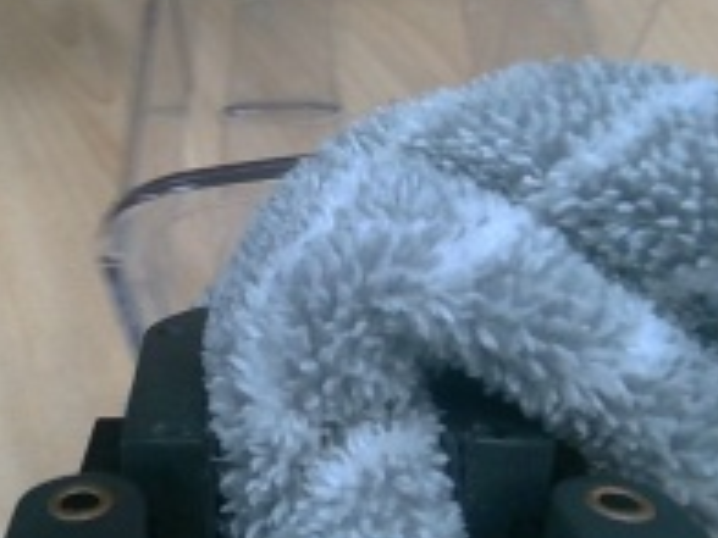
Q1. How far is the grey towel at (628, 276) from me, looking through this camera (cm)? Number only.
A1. 9.0

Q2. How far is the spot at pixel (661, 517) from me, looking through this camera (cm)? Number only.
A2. 7.2

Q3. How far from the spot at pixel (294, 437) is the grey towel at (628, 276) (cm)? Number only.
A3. 4.0

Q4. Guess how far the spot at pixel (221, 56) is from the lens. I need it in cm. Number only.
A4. 32.5

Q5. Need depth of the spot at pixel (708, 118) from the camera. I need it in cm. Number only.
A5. 9.0

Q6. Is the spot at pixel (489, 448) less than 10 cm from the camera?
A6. Yes

